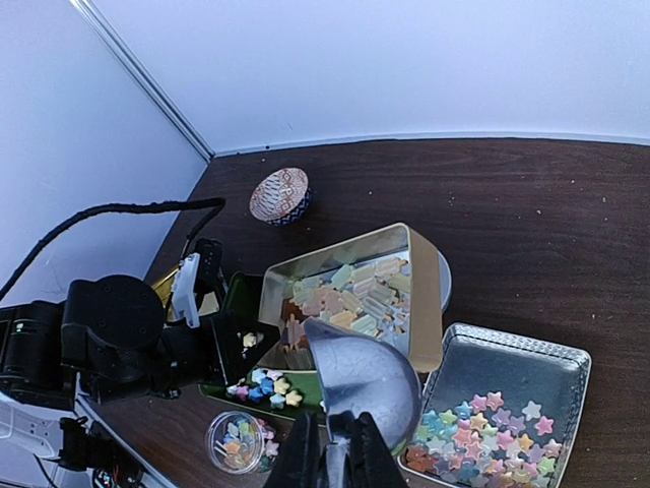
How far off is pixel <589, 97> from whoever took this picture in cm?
41.8 centimeters
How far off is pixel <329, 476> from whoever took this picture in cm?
6.1 centimeters
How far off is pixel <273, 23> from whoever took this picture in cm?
52.3 centimeters
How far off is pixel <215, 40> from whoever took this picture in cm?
58.4 centimeters
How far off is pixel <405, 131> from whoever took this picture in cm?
63.9 centimeters
